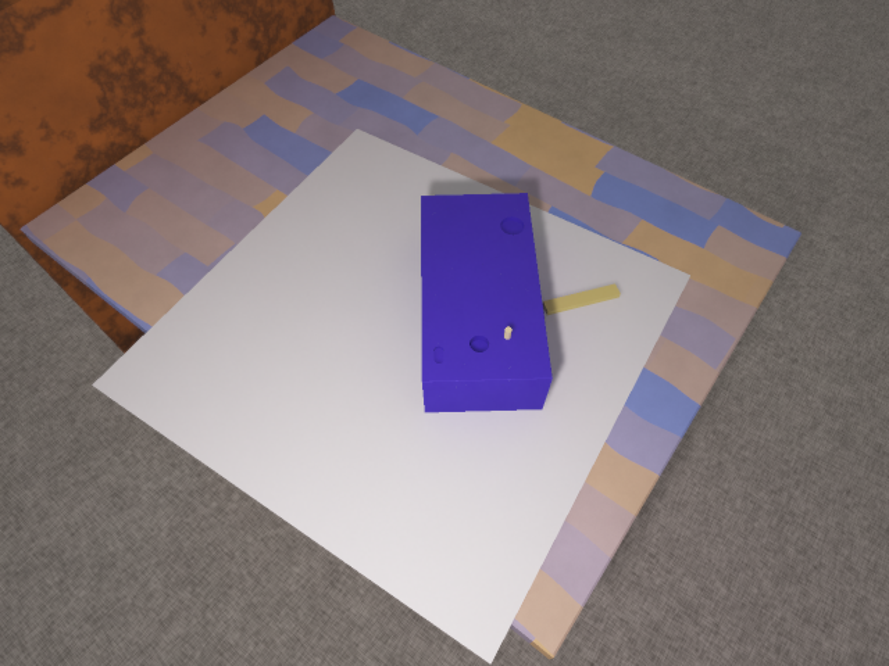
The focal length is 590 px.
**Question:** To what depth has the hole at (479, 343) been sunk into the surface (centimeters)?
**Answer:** 0.9

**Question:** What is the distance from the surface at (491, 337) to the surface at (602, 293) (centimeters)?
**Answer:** 16.5

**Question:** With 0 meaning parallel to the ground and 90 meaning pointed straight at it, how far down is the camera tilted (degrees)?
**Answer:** 59

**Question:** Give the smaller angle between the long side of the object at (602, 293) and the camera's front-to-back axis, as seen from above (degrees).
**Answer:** 75

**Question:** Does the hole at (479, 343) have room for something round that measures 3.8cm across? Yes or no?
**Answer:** no

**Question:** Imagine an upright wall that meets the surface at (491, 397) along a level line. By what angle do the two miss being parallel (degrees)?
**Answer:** 0

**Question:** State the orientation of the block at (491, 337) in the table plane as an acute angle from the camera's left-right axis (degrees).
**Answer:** 89

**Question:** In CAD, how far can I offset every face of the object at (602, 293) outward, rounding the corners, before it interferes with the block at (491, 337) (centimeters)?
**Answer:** 1.3

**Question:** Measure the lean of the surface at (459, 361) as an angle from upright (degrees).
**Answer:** 90

